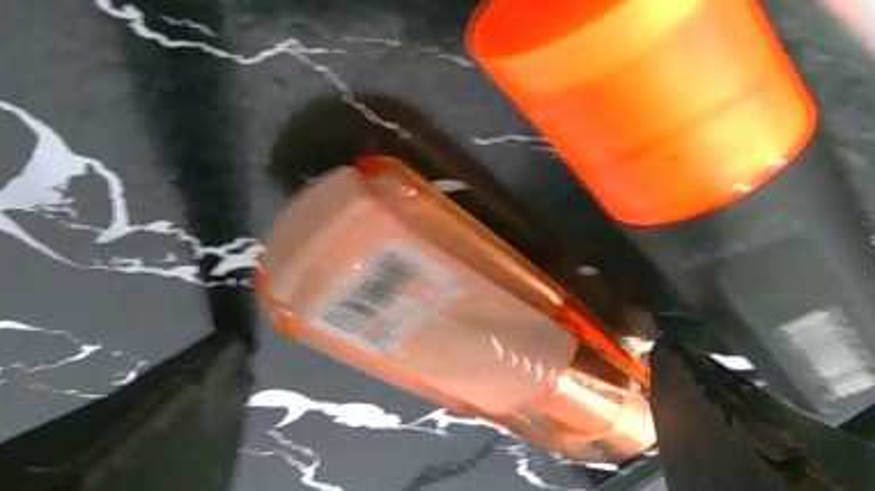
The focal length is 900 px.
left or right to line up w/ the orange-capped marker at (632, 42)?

right

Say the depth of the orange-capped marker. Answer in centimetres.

~9 centimetres

